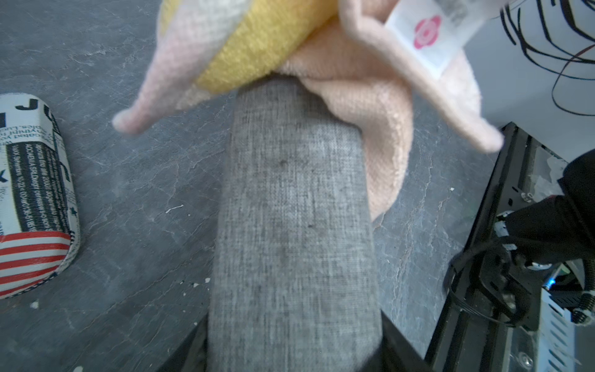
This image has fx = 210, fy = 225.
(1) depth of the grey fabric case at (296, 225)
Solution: ~7.4 centimetres.
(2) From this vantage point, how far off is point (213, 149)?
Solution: ~23.6 centimetres.
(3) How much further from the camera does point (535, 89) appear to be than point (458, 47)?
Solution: ~33.8 centimetres.
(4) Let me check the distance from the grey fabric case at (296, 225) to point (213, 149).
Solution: ~19.4 centimetres.
